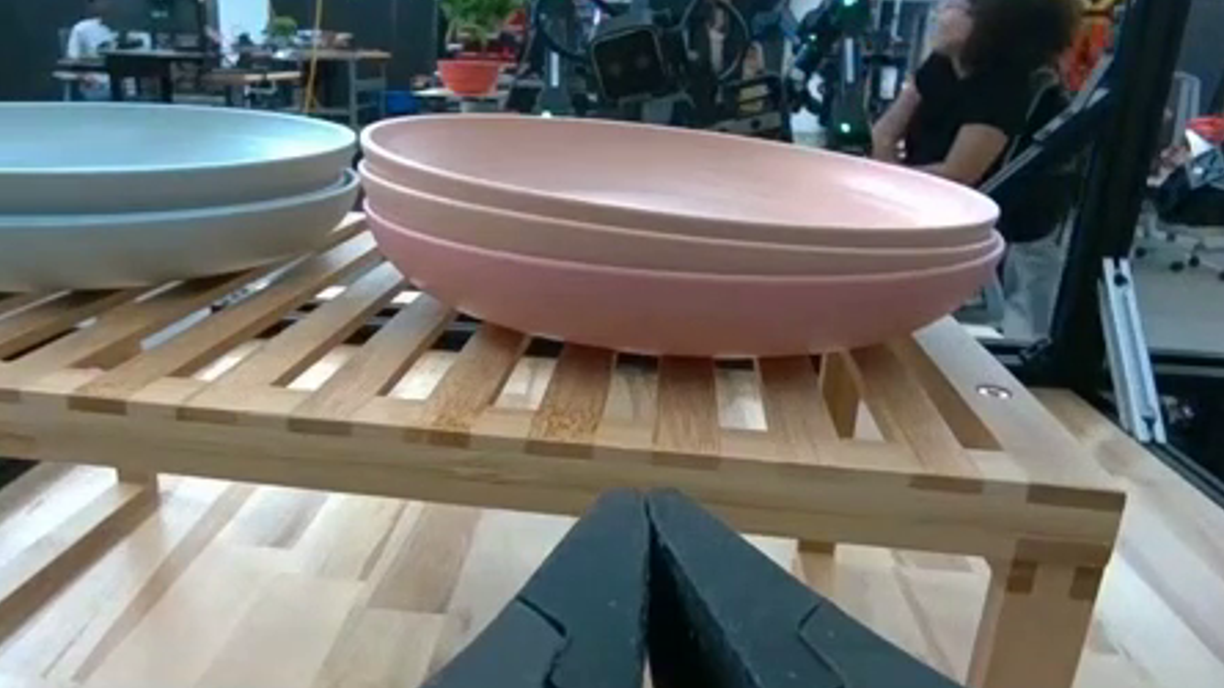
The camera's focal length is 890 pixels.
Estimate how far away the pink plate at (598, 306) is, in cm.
24.0
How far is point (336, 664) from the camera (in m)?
0.377
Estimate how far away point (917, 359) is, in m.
0.260
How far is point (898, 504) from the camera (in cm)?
19.4
